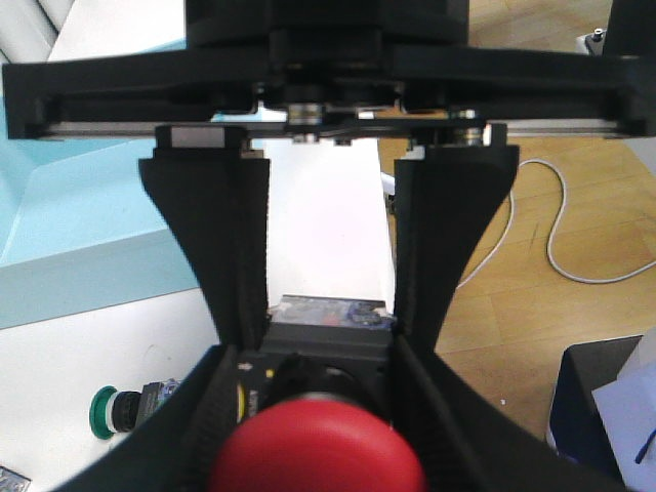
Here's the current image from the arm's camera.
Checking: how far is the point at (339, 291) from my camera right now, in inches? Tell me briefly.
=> The point at (339, 291) sits 16.0 inches from the camera.
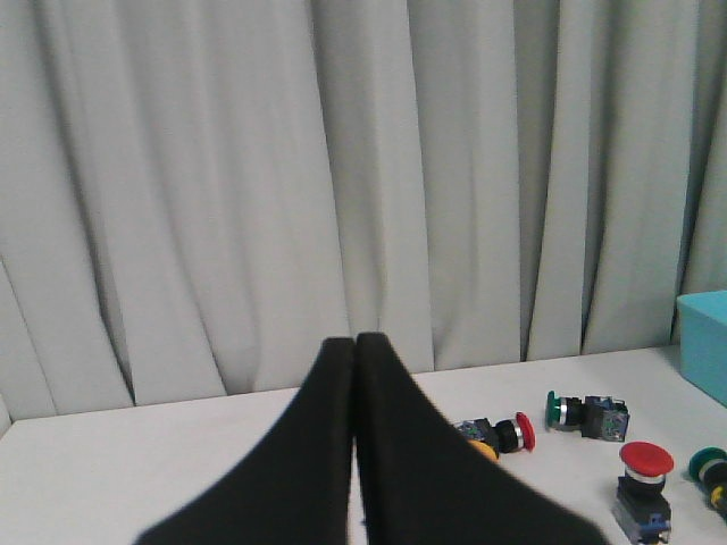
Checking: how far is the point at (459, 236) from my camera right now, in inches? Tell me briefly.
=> The point at (459, 236) sits 26.7 inches from the camera.
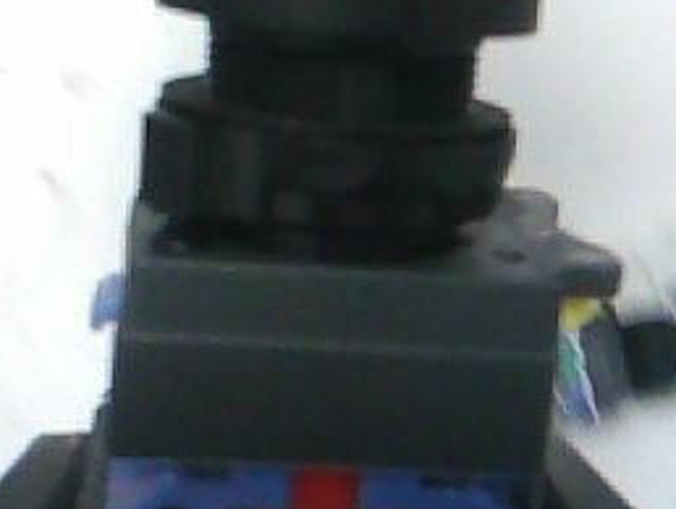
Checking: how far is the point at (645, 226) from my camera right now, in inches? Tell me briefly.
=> The point at (645, 226) sits 16.7 inches from the camera.
